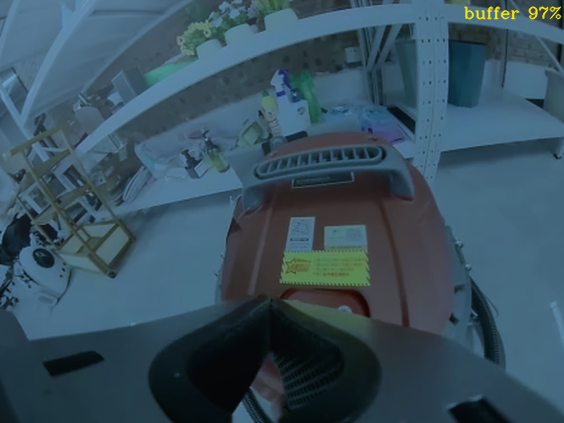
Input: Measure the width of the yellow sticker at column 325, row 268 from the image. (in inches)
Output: 1.0 inches
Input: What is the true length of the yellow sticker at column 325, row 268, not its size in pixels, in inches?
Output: 2.5 inches
